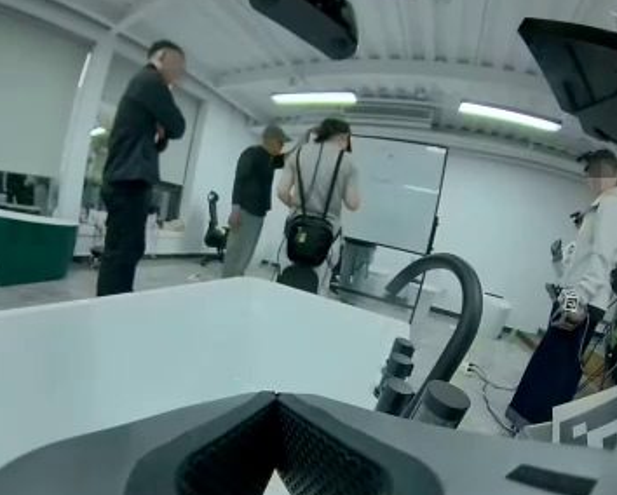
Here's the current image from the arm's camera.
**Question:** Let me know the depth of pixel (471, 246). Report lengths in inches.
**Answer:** Depth: 141.5 inches.

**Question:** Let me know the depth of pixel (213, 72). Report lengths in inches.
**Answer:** Depth: 126.8 inches.

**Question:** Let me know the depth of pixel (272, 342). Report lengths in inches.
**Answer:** Depth: 40.2 inches.

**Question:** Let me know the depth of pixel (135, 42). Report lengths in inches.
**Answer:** Depth: 88.9 inches.

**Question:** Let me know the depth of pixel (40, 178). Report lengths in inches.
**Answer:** Depth: 73.0 inches.

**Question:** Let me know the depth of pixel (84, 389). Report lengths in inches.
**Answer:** Depth: 16.8 inches.

